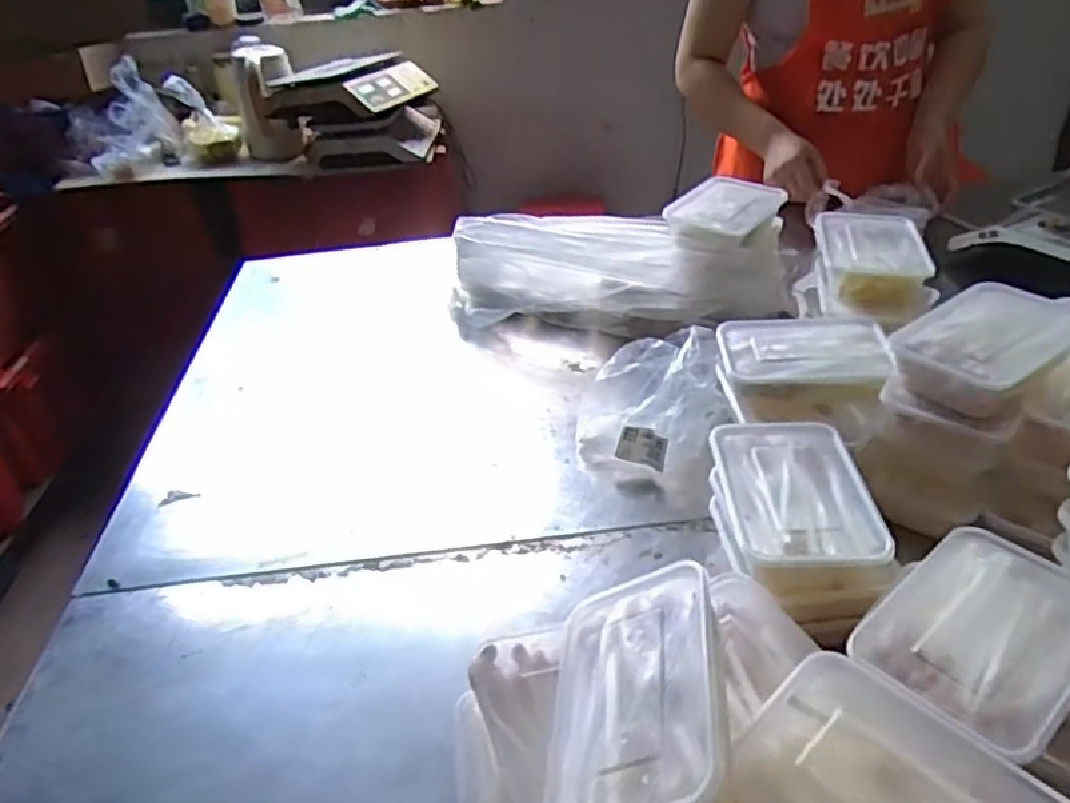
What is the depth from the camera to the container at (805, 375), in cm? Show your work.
Edge pixels: (719, 367), (894, 367)
Physical size parallel to the image plane ~ 17.8 cm
Size in the image = 894 - 719 = 175 px
Focal length ~ 790 px
Depth = focal length * physical size / size in the image = 790 * 17.8 / 175 = 80.4 cm
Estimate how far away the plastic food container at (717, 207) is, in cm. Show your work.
Edge pixels: (661, 216), (787, 195)
Physical size parallel to the image plane ~ 15.8 cm
Size in the image = sqrt((787 - 661)**2 + (216 - 195)**2) = 128 px
Depth = focal length * physical size / size in the image = 790 * 15.8 / 128 = 97.5 cm
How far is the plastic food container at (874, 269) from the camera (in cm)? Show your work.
Edge pixels: (816, 267), (935, 267)
Physical size parallel to the image plane ~ 13.2 cm
Size in the image = 935 - 816 = 119 px
Depth = focal length * physical size / size in the image = 790 * 13.2 / 119 = 87.6 cm
